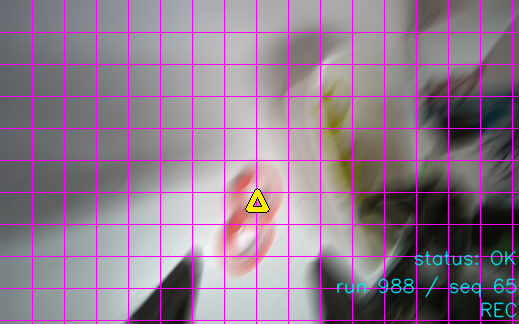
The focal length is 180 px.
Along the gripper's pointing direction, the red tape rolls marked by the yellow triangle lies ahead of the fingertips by 0.10 m.
